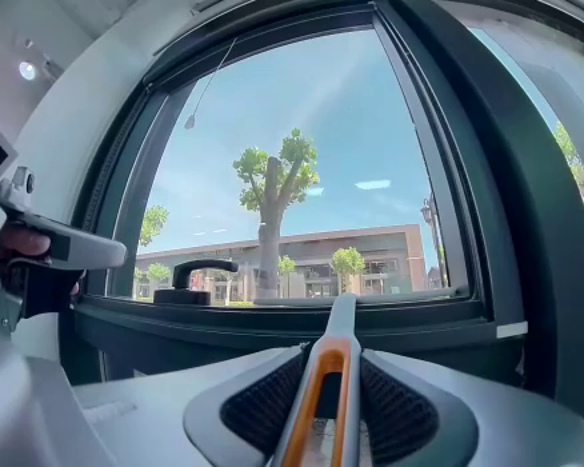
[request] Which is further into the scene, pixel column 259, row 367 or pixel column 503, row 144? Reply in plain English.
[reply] Pixel column 503, row 144 is deeper.
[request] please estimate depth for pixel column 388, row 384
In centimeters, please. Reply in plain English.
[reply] Its depth is about 6.0cm.
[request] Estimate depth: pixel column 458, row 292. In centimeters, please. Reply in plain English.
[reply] Roughly 16.5cm from the viewpoint.
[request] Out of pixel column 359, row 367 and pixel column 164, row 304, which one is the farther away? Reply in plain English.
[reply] Pixel column 164, row 304 is the more distant one.
